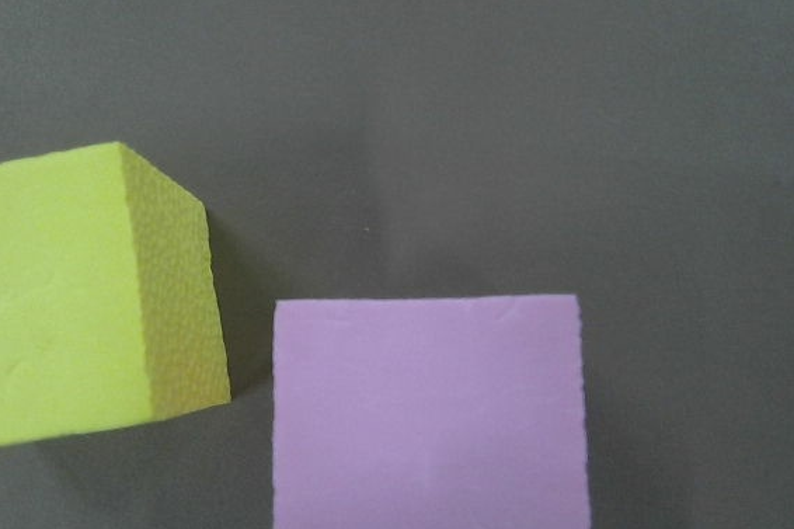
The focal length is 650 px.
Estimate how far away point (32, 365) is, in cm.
13.5
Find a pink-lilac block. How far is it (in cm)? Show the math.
Position in the image: (429, 445)
Opposite edges: (272, 447), (587, 447)
Apparent span = 587 − 272 = 315 px
Physical span ≈ 6.3 cm
Depth = focal length × physical span ÷ apparent span = 650 × 6.3 ÷ 315 = 13.0 cm
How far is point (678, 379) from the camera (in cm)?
19.0
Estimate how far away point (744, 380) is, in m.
0.190
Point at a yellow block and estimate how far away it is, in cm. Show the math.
Position in the image: (44, 300)
Opposite edges: (39, 156), (84, 432)
Apparent span = √((84 − 39)² + (432 − 156)²) = 280 px
Physical span ≈ 6.0 cm
Depth = focal length × physical span ÷ apparent span = 650 × 6.0 ÷ 280 = 13.9 cm
